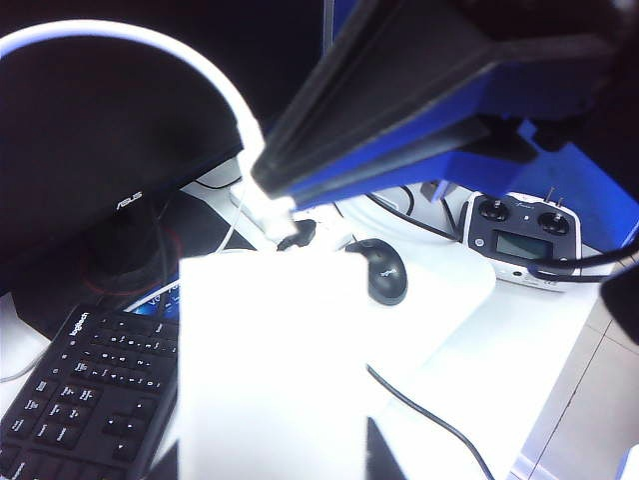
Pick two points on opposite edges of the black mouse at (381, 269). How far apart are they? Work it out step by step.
Real size ≈ 9.3 cm
Edge pixels: (365, 240), (399, 301)
Size in pixels = √((399 - 365)² + (301 - 240)²) = 70 px
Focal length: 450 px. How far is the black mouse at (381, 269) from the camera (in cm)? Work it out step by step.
Depth = focal length × real size / size in pixels = 450 × 9.3 / 70 = 59.8 cm
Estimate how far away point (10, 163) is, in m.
0.359
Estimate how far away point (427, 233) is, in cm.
65.2
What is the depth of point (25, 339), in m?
0.502
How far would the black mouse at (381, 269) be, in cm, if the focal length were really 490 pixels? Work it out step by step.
Depth = focal length × real size / size in pixels = 490 × 9.3 / 70 = 65.1 cm
